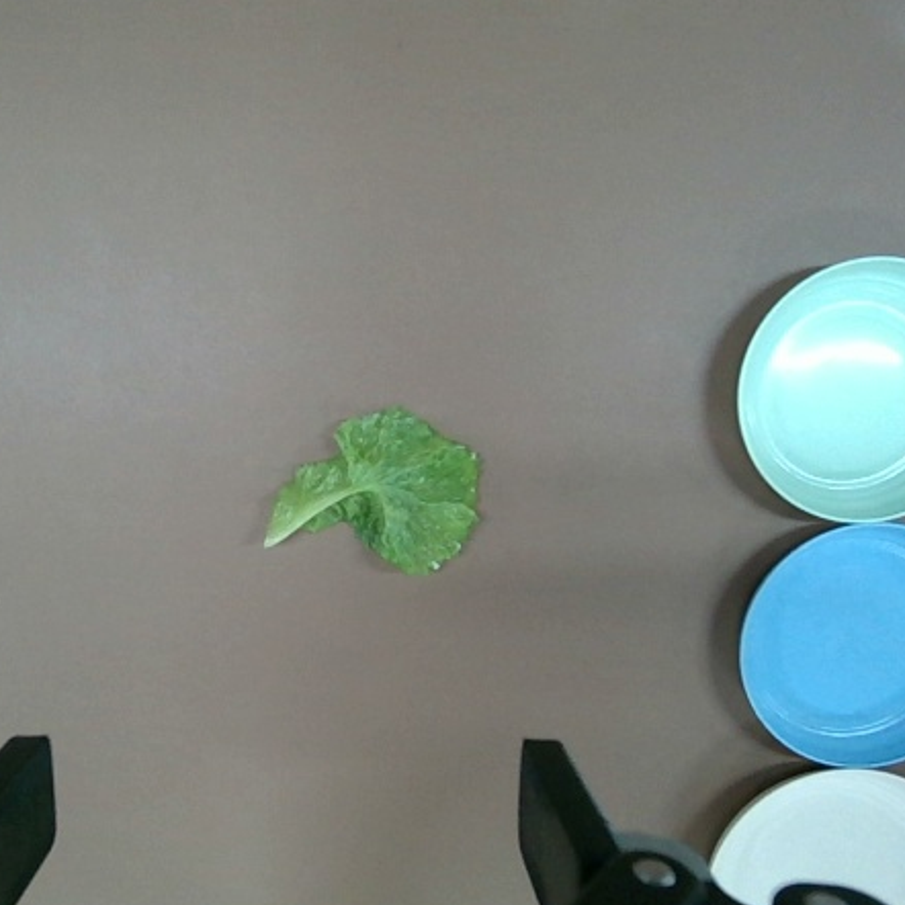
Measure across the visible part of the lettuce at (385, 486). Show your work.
Actual size ≈ 14.1 cm
Edge pixels: (298, 469), (476, 505)
Size in pixels = √((476 - 298)² + (505 - 469)²) = 182 px
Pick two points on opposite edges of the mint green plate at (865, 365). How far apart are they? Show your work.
Actual size ≈ 19.7 cm
Edge pixels: (860, 259), (860, 521)
Size in pixels = 521 - 259 = 262 px
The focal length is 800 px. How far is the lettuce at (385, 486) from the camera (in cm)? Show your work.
Distance = focal length · actual size / size in pixels = 800 · 14.1 / 182 = 62.0 cm
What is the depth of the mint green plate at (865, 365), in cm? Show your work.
Distance = focal length · actual size / size in pixels = 800 · 19.7 / 262 = 60.2 cm
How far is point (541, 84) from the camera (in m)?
0.589
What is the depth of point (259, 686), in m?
0.647
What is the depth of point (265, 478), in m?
0.627
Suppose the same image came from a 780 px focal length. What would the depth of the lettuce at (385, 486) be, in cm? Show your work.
Distance = focal length · actual size / size in pixels = 780 · 14.1 / 182 = 60.4 cm
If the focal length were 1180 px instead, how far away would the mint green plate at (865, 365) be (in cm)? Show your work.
Distance = focal length · actual size / size in pixels = 1180 · 19.7 / 262 = 88.7 cm
